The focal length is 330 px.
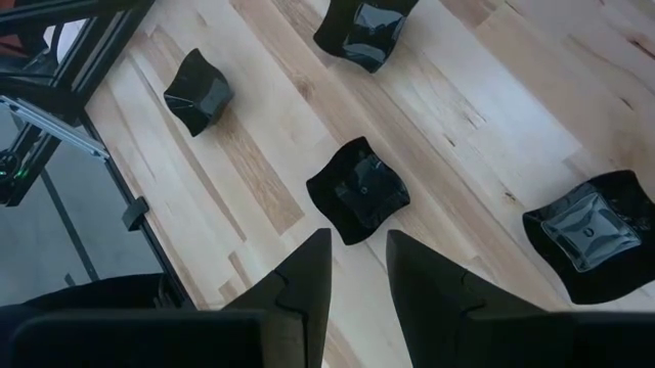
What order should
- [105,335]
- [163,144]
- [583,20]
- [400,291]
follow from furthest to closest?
[163,144] → [583,20] → [400,291] → [105,335]

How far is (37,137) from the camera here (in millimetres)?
601

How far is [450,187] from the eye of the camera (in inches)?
13.22

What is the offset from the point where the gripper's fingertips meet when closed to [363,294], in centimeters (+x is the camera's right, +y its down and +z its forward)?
(2.8, 10.3, 26.7)

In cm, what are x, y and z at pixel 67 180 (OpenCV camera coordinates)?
(-145.4, -4.6, 180.5)

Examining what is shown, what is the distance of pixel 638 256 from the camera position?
0.839 ft

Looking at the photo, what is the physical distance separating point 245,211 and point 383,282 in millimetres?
201

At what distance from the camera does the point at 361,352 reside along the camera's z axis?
1.242 feet

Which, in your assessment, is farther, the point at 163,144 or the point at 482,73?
the point at 163,144

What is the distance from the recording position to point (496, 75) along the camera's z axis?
316 mm

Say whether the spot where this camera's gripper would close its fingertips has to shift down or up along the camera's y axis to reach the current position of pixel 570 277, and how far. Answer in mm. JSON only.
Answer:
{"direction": "down", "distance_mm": 55}

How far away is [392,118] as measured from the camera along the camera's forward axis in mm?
358

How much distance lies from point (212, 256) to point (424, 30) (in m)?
0.389

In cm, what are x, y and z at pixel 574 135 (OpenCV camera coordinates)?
(21.8, -4.8, 29.2)

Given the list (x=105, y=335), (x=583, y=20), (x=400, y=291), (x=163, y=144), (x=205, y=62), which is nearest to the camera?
(x=105, y=335)

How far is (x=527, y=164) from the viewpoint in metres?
0.308

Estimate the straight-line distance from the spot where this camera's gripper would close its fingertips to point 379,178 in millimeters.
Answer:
239

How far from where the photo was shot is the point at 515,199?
313 mm

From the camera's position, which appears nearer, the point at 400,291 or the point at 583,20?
the point at 400,291

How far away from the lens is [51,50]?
1.859 feet

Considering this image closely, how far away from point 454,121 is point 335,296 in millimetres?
237

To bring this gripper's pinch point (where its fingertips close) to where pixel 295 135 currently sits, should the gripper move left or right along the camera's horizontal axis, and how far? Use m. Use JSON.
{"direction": "left", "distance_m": 0.053}

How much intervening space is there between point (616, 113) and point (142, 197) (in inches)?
23.33

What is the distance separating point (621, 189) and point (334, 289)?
0.286 metres

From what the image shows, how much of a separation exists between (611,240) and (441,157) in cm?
15.4

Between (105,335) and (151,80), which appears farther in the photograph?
(151,80)

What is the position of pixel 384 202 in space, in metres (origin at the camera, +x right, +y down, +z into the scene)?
(0.055, 0.015, 0.338)
